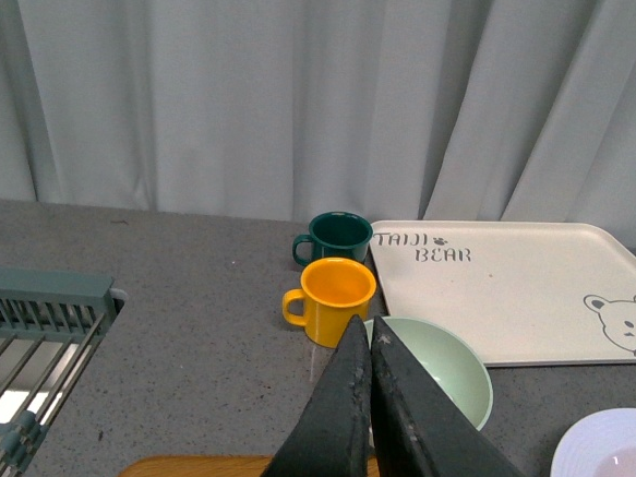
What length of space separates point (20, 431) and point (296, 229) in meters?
0.405

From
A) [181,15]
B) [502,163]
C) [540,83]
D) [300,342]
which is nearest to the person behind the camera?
[300,342]

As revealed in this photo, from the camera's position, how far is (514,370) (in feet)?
1.483

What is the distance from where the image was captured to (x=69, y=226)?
0.631 meters

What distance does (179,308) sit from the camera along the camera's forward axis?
19.68 inches

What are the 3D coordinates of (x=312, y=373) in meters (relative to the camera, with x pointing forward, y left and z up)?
(0.430, 0.005, -0.135)

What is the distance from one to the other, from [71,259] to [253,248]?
238mm

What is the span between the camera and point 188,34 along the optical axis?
525mm

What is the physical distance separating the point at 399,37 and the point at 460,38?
78mm

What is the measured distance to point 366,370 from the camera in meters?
0.080

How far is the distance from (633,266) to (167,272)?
643mm

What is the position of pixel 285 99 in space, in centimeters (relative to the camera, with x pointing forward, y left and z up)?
(56.2, 4.2, 17.7)

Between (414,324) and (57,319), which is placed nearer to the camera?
(414,324)

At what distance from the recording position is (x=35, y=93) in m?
0.598

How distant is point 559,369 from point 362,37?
435 mm

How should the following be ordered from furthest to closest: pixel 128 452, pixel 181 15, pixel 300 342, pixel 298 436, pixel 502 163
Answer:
pixel 502 163, pixel 181 15, pixel 300 342, pixel 128 452, pixel 298 436

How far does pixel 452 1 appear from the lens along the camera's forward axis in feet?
1.642

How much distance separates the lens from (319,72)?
0.550 m

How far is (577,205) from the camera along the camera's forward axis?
2.125 feet

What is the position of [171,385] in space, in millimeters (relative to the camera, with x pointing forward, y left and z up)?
(408, 139, -140)

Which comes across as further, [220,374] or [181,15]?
[181,15]

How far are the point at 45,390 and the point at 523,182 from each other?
651 millimetres

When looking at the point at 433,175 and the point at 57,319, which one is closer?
the point at 57,319
